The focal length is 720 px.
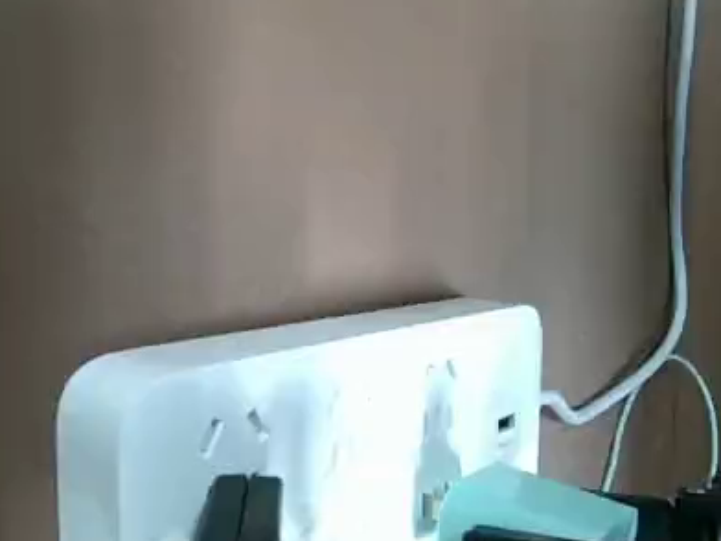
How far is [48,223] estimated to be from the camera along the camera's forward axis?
0.493ft

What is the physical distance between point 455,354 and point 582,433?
0.195 meters

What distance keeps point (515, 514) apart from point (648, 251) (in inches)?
11.75

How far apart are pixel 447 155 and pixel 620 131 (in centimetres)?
17.8

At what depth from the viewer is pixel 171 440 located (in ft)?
0.484

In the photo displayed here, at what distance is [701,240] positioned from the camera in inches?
21.62

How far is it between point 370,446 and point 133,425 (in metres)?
0.077

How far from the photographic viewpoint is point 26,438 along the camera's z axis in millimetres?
148

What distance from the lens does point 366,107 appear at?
0.769 ft

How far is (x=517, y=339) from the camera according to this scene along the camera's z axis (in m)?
0.263

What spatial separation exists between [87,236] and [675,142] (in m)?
0.413

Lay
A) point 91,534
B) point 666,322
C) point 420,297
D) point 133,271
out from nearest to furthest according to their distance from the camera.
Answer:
point 91,534 → point 133,271 → point 420,297 → point 666,322

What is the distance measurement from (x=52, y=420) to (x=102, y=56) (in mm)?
83

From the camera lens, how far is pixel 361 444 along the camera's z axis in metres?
0.196

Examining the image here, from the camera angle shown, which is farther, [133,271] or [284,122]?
[284,122]

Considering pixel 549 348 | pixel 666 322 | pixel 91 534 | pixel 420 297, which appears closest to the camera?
pixel 91 534

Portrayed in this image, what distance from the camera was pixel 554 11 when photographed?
1.106ft

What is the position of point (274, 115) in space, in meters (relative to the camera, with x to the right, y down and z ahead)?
(-0.025, -0.044, 0.202)

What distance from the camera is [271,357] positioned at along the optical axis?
0.559 feet

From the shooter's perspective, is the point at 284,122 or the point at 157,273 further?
the point at 284,122

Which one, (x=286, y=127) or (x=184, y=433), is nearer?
(x=184, y=433)

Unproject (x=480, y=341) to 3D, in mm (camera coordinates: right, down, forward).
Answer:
(40, 24, 243)

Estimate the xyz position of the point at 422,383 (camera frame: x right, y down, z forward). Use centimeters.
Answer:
(1.8, 3.4, 21.7)
